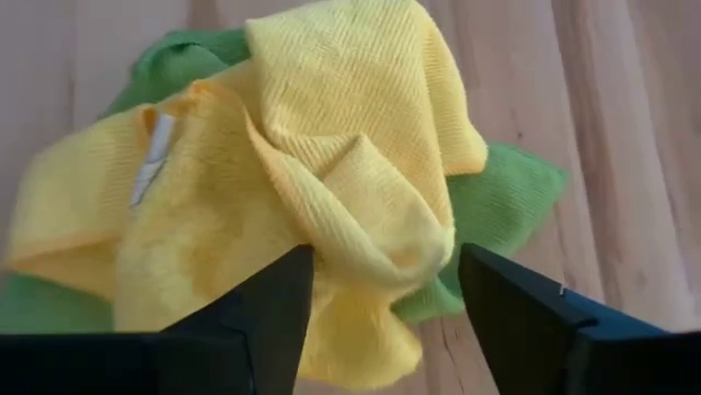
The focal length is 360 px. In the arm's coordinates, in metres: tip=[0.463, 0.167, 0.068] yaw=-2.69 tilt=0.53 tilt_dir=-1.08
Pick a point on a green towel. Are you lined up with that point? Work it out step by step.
Green towel: at (504, 198)
Spot straight below the gripper: (391, 260)
Error right in the image: about 0.059 m
Error up in the image: about 0.029 m
Image right, in the arm's axes = (cos(yaw), sin(yaw)) = (cos(-2.69), sin(-2.69)) = (-0.900, -0.436)
Image up, in the arm's axes = (-sin(yaw), cos(yaw)) = (0.436, -0.900)
Move = error right * image right + error up * image up = 0.059 * (-0.900, -0.436) + 0.029 * (0.436, -0.900) = (-0.040, -0.052) m
Target = tip + move = (0.463, 0.167) + (-0.040, -0.052) = (0.423, 0.115) m
Length of the move = sqrt((-0.040)^2 + (-0.052)^2) = 0.066 m
Lined up (within 0.02 m)? 0.066 >= 0.02, so no
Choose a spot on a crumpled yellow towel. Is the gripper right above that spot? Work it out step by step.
Crumpled yellow towel: at (328, 143)
Spot straight below the gripper: (391, 260)
Error right in the image: about -0.020 m
Error up in the image: about 0.039 m
Image right, in the arm's axes = (cos(yaw), sin(yaw)) = (cos(-2.69), sin(-2.69)) = (-0.900, -0.436)
Image up, in the arm's axes = (-sin(yaw), cos(yaw)) = (0.436, -0.900)
Move = error right * image right + error up * image up = -0.020 * (-0.900, -0.436) + 0.039 * (0.436, -0.900) = (0.035, -0.026) m
Target = tip + move = (0.463, 0.167) + (0.035, -0.026) = (0.498, 0.141) m
Length of the move = sqrt(0.035^2 + (-0.026)^2) = 0.044 m
Lined up (within 0.02 m)? 0.044 >= 0.02, so no
